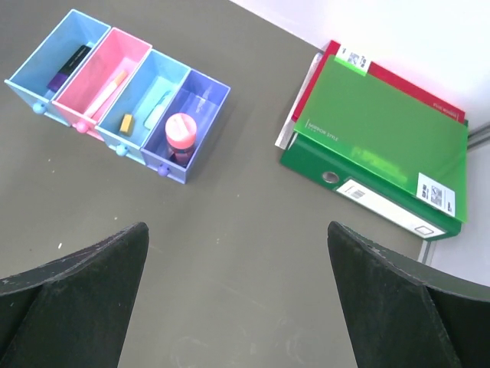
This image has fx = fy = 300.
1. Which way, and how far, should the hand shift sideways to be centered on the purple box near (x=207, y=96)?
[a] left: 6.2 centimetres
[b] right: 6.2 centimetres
a
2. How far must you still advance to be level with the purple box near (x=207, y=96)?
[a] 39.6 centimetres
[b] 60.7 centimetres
a
